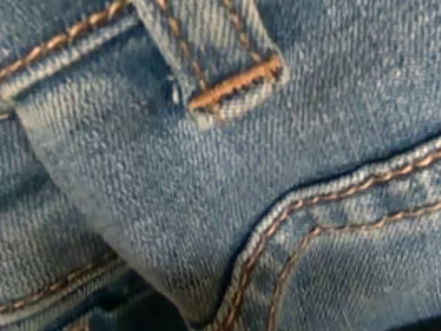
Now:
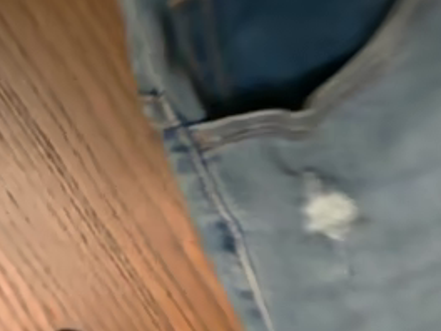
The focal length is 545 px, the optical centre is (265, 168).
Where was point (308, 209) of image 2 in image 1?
out of view
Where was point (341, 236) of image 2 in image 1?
out of view
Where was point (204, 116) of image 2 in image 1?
out of view
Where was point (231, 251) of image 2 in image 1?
out of view
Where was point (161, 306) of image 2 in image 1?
out of view
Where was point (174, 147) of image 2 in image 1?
out of view
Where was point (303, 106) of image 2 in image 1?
out of view
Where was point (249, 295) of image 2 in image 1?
out of view
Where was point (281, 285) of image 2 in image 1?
out of view
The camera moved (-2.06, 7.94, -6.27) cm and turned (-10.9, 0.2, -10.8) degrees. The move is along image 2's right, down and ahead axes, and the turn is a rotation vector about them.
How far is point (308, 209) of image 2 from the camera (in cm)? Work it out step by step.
Match in image 1: out of view, so can't triangulate
Depth by eye ~ 21.1 cm
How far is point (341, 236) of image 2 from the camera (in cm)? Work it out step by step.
Match in image 1: out of view, so can't triangulate
Depth by eye ~ 21.6 cm
